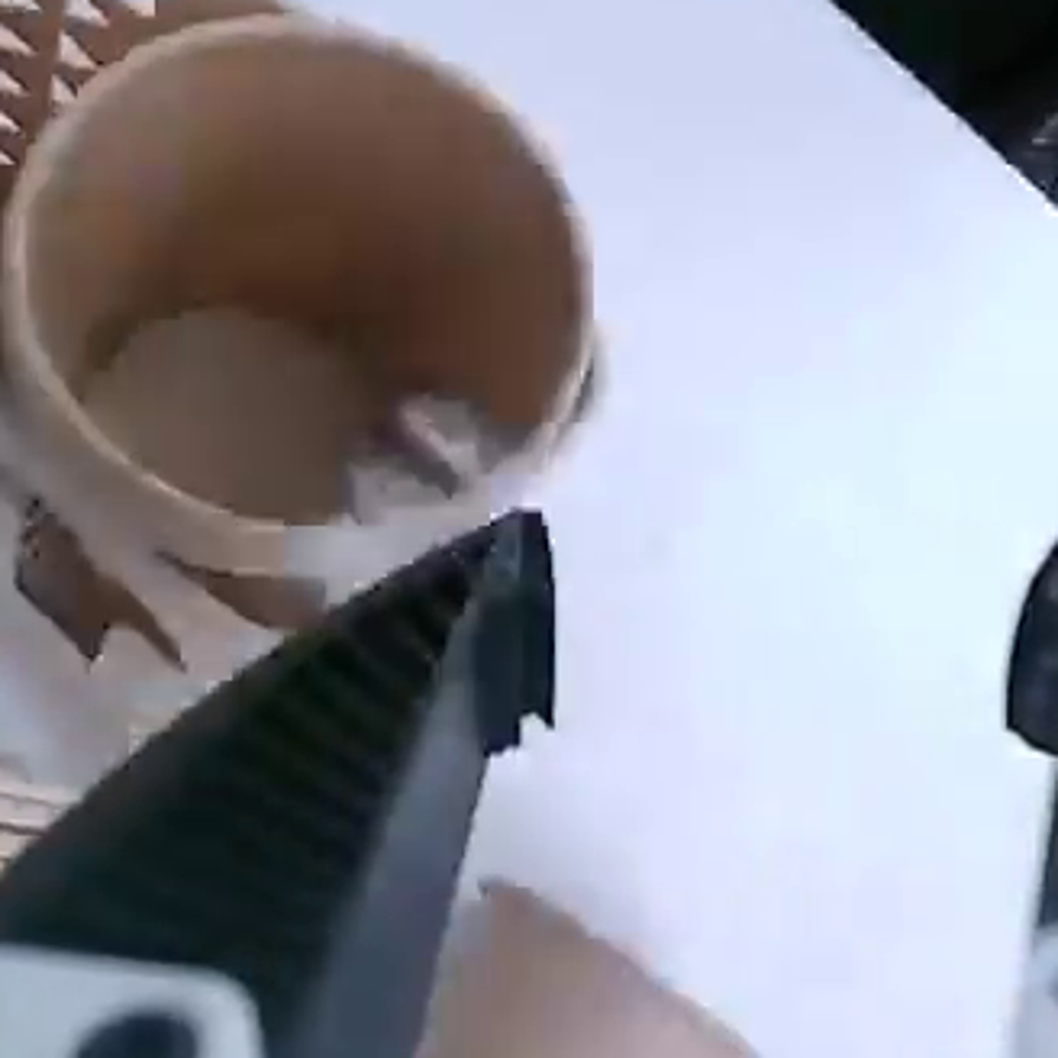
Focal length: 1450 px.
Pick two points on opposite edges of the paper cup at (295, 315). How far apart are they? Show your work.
Physical span ~ 9.2 cm
Edge pixels: (272, 573), (322, 24)
Apparent span = sqrt((322 - 272)**2 + (573 - 24)**2) = 551 px
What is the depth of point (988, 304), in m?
0.460
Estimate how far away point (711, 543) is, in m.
0.394
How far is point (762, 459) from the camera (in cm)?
40.8
